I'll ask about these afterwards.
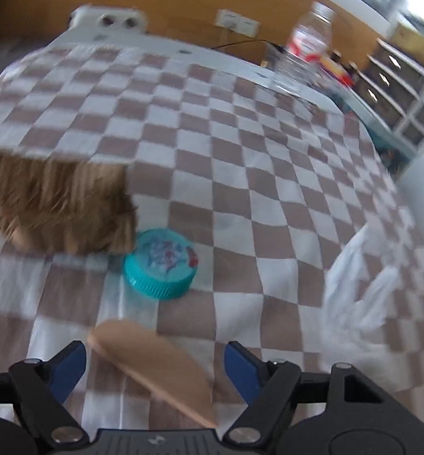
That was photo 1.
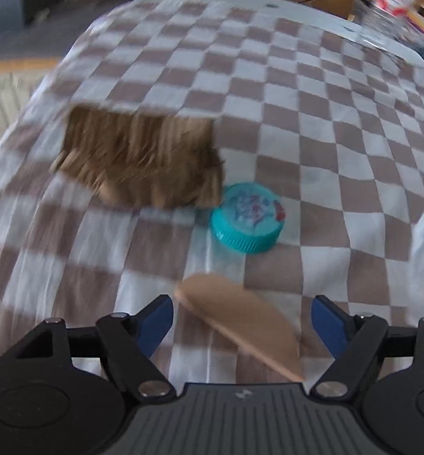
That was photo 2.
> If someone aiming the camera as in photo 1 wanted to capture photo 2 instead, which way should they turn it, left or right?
left
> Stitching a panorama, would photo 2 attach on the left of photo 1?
yes
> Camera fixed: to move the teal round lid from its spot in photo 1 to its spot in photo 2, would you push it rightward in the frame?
yes
